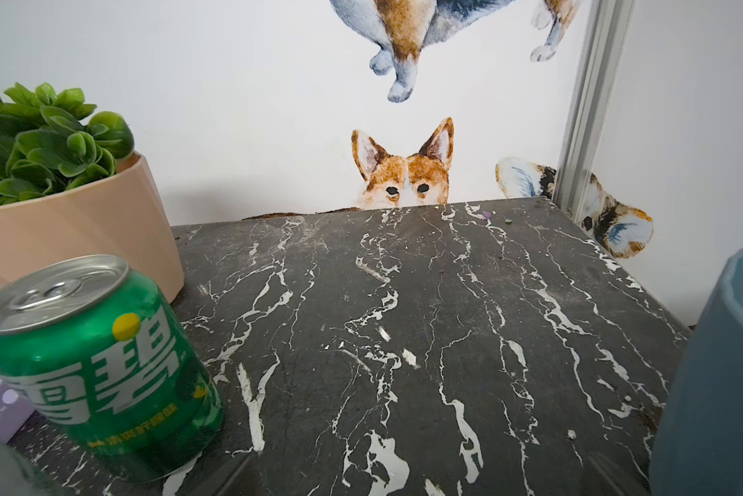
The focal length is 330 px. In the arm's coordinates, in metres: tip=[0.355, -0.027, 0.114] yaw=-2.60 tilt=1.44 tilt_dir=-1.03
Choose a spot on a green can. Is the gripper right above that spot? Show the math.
Green can: pixel (86, 343)
Spot straight below the gripper: below the image
Error right in the image ≈ -0.144 m
Error up in the image ≈ 0.050 m
Image right, in the arm's axes = (cos(yaw), sin(yaw)) = (cos(-2.60), sin(-2.60)) = (-0.857, -0.516)
Image up, in the arm's axes = (-sin(yaw), cos(yaw)) = (0.516, -0.857)
Move = error right × image right + error up × image up = -0.144 × (-0.857, -0.516) + 0.050 × (0.516, -0.857) = (0.149, 0.031) m
Target = tip + move = (0.355, -0.027) + (0.149, 0.031) = (0.504, 0.004) m
Length of the move = √(0.149² + 0.031²) = 0.152 m
Lined up (within 0.02 m)? 0.152 ≥ 0.02, so no
